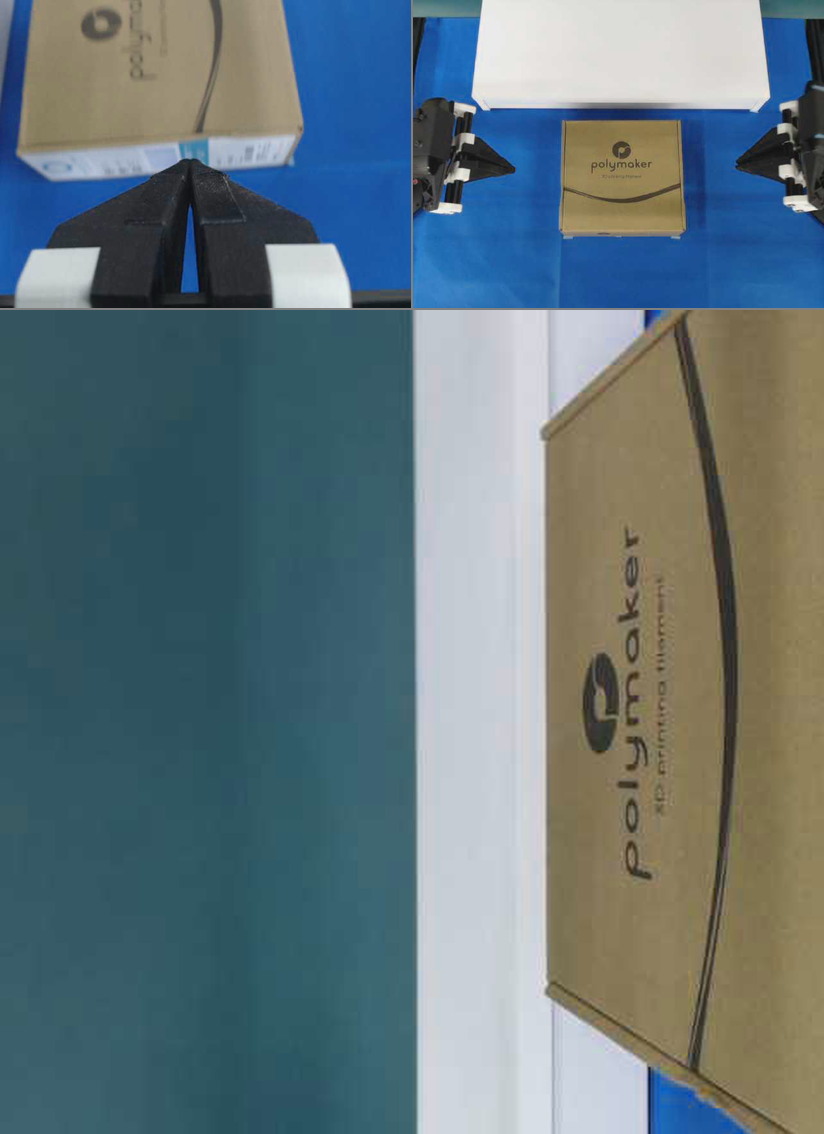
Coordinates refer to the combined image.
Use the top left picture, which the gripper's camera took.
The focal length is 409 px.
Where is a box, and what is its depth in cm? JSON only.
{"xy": [161, 71], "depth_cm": 29.6}
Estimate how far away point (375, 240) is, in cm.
32.0
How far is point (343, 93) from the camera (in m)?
0.356
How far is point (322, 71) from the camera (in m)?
0.362
